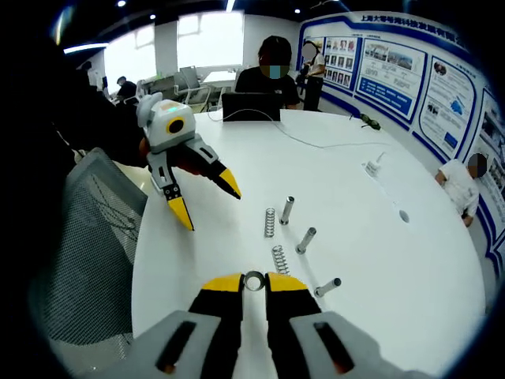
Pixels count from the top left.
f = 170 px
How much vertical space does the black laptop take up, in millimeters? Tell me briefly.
The black laptop stands 99 mm high.
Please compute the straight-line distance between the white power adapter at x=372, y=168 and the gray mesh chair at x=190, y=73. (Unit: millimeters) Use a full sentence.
Measured point to point, the white power adapter at x=372, y=168 and the gray mesh chair at x=190, y=73 are 2532 mm apart.
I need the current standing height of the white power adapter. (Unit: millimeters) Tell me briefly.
The white power adapter rises 39 mm from the table.
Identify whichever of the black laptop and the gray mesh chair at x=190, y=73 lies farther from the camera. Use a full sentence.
Seen from the camera, of the black laptop and the gray mesh chair at x=190, y=73 the further one is the gray mesh chair.
